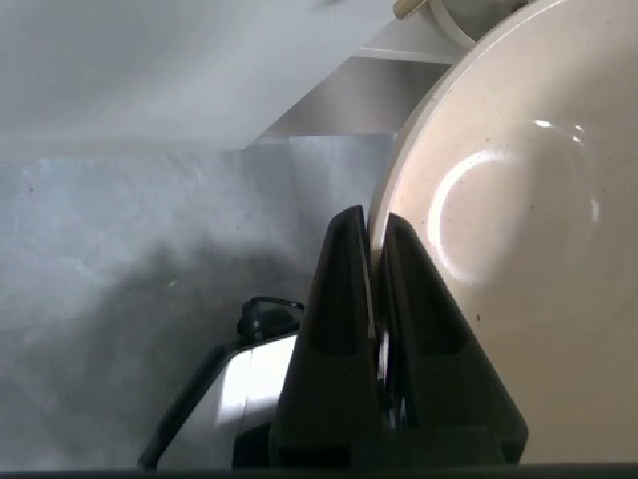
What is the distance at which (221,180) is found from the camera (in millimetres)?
757

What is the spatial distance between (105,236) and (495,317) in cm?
64.5

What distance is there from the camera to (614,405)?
147mm

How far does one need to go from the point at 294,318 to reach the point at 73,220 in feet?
1.195

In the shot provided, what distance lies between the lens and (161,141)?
0.555 m

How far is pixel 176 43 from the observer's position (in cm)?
30.4

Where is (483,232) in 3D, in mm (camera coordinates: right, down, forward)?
(62, -3, 162)

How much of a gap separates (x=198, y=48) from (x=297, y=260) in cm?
53.8

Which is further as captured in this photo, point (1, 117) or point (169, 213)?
point (169, 213)

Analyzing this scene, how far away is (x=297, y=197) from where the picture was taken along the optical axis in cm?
81.9

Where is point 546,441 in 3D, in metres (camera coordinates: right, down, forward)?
(0.078, 0.069, 0.142)

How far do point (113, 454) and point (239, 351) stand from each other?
13.87 inches

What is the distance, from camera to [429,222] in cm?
15.5

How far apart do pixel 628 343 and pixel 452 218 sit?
0.080 m

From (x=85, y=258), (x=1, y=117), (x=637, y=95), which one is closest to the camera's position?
(x=637, y=95)

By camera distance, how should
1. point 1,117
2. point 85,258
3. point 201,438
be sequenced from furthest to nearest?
point 85,258 → point 201,438 → point 1,117

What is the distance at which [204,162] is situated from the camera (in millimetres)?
742

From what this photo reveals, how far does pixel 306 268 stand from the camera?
32.64 inches

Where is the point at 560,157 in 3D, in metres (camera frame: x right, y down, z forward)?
(0.090, -0.030, 0.157)

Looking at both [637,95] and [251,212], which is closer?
[637,95]

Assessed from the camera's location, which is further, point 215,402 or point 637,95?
point 215,402

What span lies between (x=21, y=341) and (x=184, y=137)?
0.380 m

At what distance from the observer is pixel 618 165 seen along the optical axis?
0.153m
